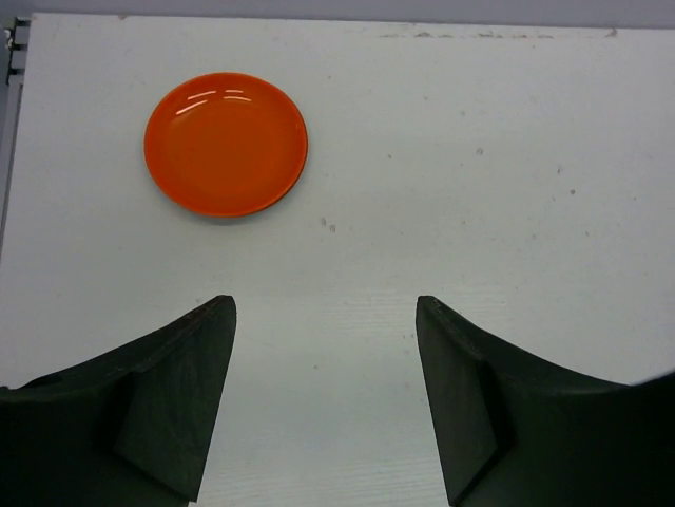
Q: i need the depth for the orange plate at (225, 144)
Answer in inches. Just the number.
A: 15.8
Q: i need the depth for point (465, 334)
Answer in inches. Just the number.
A: 4.0
Q: i need the depth for point (249, 290)
Answer in inches. Just the number.
A: 15.1
Q: i need the depth for point (396, 107)
Answer in inches. Just the number.
A: 17.2
Q: i need the depth for point (330, 120)
Answer in inches. Just the number.
A: 16.8
Q: i need the depth for point (261, 339)
Answer in inches. Just the number.
A: 14.7
